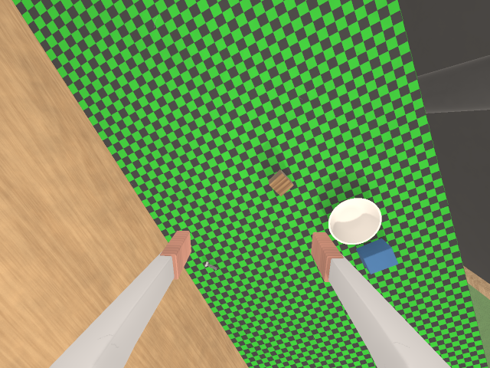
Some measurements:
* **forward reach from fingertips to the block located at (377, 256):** 19.0 centimeters
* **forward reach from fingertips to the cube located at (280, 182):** 19.7 centimeters
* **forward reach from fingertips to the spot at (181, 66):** 22.8 centimeters
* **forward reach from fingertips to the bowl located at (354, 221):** 21.8 centimeters
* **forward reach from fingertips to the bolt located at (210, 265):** 22.6 centimeters
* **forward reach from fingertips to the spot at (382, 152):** 21.9 centimeters
